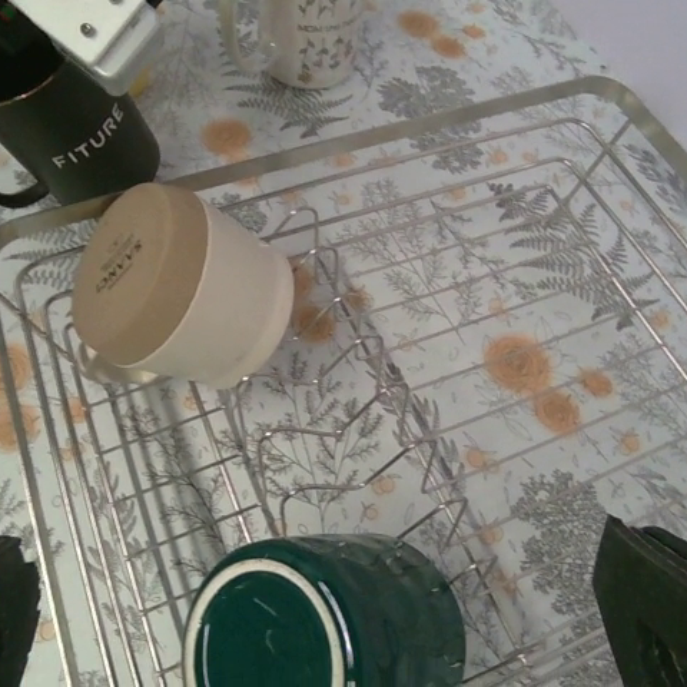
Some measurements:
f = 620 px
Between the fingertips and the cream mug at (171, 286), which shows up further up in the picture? The cream mug at (171, 286)
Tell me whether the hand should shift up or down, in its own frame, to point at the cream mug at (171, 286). Down
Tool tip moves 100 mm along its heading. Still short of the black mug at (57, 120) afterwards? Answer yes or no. Yes
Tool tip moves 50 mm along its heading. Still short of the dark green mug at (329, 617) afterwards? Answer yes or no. Yes
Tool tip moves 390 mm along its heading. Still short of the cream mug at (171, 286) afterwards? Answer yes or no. No
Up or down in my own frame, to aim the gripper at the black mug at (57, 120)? Up
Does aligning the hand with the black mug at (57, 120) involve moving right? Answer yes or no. No
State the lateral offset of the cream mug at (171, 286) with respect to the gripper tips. 7.2 cm to the left
